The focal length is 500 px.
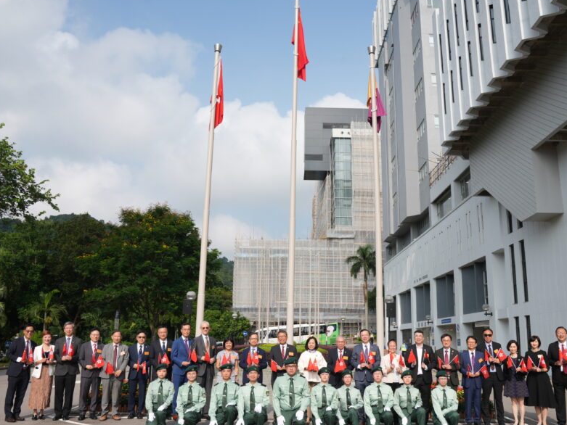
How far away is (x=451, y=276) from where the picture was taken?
1478 inches

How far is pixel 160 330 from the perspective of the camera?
418 inches

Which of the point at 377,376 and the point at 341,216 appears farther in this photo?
the point at 341,216

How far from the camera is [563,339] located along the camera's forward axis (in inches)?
374

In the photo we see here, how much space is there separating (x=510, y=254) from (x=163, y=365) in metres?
22.2

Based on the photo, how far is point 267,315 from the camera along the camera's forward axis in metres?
65.1

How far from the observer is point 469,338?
32.2 ft

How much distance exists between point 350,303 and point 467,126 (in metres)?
45.2

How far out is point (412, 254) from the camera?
45.7 metres

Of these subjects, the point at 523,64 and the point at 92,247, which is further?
the point at 92,247

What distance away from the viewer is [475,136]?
26.3 m

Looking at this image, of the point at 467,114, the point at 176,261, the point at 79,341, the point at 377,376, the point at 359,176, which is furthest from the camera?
the point at 359,176

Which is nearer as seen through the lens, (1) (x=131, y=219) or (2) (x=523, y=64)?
(2) (x=523, y=64)

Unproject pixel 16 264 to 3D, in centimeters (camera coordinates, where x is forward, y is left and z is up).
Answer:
(3662, 1944, -380)

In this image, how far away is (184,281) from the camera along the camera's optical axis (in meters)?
35.6

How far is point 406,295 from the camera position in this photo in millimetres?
50780

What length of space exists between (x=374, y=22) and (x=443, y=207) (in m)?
27.2

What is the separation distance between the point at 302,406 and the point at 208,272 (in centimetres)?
2986

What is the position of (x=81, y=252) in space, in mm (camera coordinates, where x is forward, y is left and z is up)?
(45130, 18138, -3585)

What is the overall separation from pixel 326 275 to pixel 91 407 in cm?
5764

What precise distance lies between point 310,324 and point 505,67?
48065mm

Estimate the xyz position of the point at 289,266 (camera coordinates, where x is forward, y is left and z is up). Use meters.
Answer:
(15.33, -0.19, -1.68)

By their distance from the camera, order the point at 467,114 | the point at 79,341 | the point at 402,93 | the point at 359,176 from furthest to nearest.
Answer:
the point at 359,176
the point at 402,93
the point at 467,114
the point at 79,341
